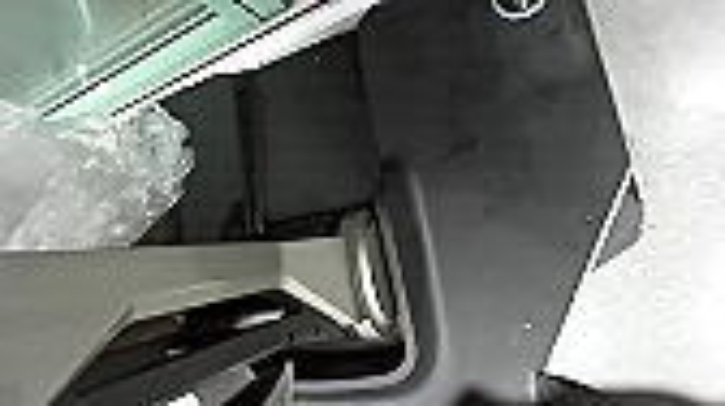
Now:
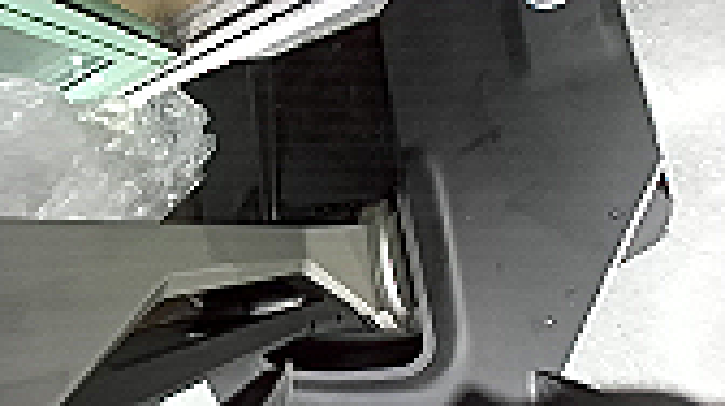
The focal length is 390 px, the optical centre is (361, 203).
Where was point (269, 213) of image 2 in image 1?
[253, 225]
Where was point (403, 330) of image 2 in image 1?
[386, 338]
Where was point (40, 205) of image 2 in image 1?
[17, 226]
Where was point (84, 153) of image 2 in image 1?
[61, 172]
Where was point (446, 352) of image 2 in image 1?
[429, 359]
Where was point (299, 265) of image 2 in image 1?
[275, 280]
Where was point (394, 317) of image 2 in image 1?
[376, 326]
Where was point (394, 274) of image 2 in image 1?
[373, 282]
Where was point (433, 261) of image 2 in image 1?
[414, 268]
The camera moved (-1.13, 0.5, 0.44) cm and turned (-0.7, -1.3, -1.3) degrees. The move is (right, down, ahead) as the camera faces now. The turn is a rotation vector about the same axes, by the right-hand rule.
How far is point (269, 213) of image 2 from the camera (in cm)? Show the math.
In image 1: (253, 225)
Lens distortion: small
Corrected for the turn = (253, 225) rotated by (0.7, 1.3, 1.3) degrees = (262, 218)
Shift in x = 262 - 269 = -7 px, too small to triangulate
Estimated depth ≈ 47.7 cm
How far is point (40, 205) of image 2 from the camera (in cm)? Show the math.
In image 1: (17, 226)
Lens distortion: small
Corrected for the turn = (17, 226) rotated by (0.7, 1.3, 1.3) degrees = (32, 213)
Shift in x = 32 - 40 = -8 px, too small to triangulate
Estimated depth ≈ 24.4 cm
